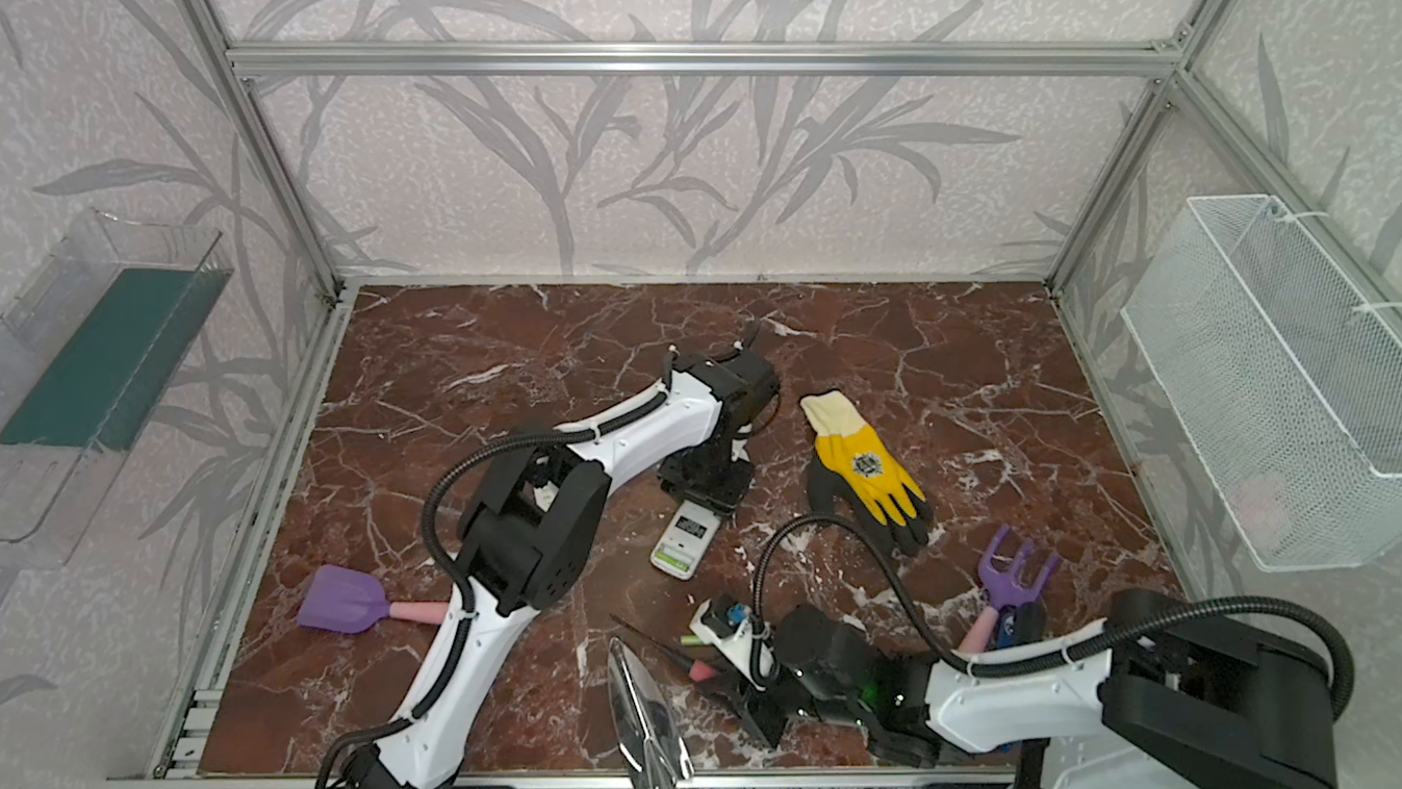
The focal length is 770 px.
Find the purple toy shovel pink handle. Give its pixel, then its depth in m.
(336, 599), 0.895 m
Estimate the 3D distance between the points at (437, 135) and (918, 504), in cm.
82.0
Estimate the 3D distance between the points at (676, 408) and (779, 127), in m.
0.552
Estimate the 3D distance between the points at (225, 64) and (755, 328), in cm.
79.7
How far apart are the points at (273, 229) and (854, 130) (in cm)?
85.8
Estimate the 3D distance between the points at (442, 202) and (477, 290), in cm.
15.4
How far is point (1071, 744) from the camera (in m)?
0.636
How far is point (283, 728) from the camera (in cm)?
82.3
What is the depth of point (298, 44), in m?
0.966
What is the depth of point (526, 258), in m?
1.264
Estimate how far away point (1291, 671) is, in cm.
46.8
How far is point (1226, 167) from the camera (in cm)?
88.2
